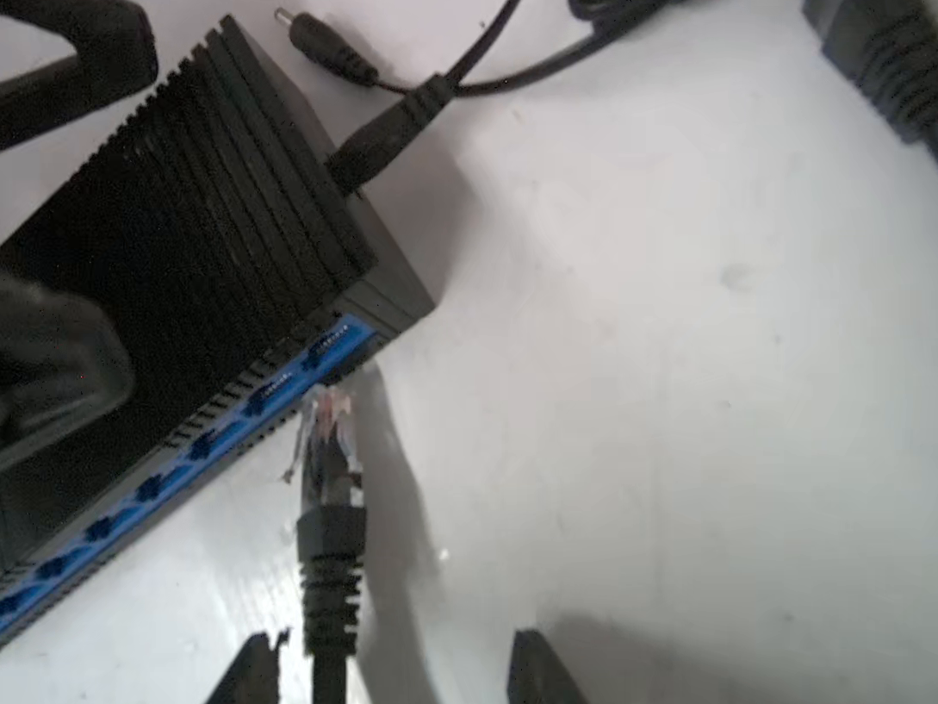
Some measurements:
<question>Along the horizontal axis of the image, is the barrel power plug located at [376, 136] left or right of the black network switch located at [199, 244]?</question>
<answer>Right</answer>
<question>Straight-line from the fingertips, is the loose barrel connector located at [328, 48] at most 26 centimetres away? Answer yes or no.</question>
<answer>Yes</answer>
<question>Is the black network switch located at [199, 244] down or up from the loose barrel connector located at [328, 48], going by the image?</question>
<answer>Down</answer>
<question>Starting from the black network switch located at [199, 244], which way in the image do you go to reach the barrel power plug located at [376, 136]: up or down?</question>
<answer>Up</answer>
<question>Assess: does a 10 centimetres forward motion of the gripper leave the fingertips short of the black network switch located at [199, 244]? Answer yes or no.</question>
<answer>No</answer>
